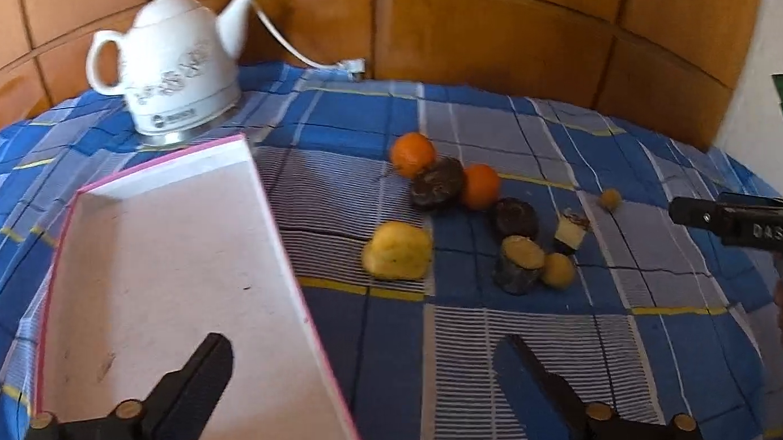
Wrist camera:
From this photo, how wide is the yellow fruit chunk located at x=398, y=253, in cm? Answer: 4.6 cm or so.
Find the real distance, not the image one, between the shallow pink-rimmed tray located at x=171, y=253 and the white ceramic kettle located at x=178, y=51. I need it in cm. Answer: I get 22.6 cm.
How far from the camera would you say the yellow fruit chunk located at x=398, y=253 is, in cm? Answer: About 22.4 cm from the camera.
